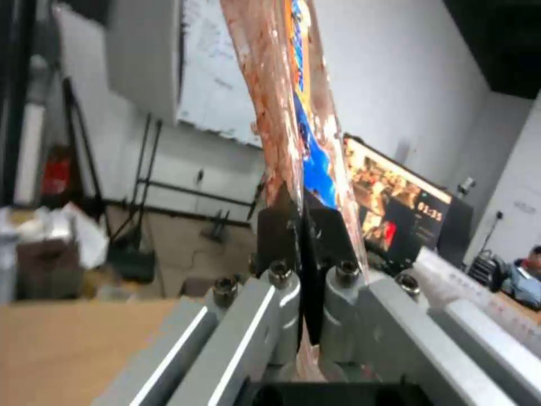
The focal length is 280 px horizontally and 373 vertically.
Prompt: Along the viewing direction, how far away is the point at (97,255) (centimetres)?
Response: about 149 cm

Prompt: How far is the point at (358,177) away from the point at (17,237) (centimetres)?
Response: about 144 cm

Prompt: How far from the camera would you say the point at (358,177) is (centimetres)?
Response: about 151 cm

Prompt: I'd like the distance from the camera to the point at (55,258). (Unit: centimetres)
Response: about 85 cm

